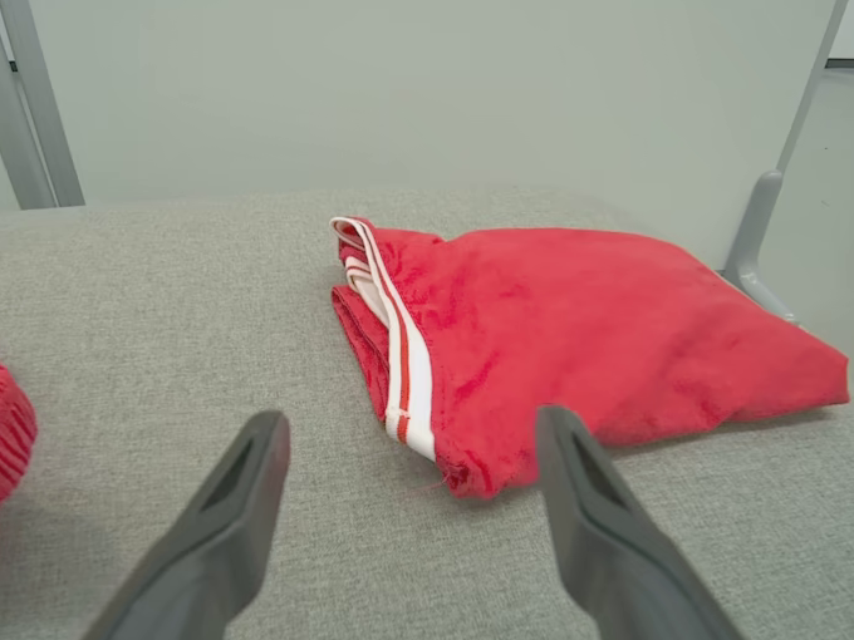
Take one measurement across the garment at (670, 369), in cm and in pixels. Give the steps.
Physical size ≈ 21.3 cm
Opposite edges: (355, 353), (845, 379)
Size in the image = √((845 − 355)² + (379 − 353)²) = 491 px
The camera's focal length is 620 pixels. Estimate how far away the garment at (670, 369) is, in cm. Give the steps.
Depth = focal length × physical size ÷ size in the image = 620 × 21.3 ÷ 491 = 26.9 cm
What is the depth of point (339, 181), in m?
0.80
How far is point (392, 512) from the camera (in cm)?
22.0
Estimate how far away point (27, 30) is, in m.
0.64
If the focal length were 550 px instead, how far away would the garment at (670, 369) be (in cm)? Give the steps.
Depth = focal length × physical size ÷ size in the image = 550 × 21.3 ÷ 491 = 23.9 cm
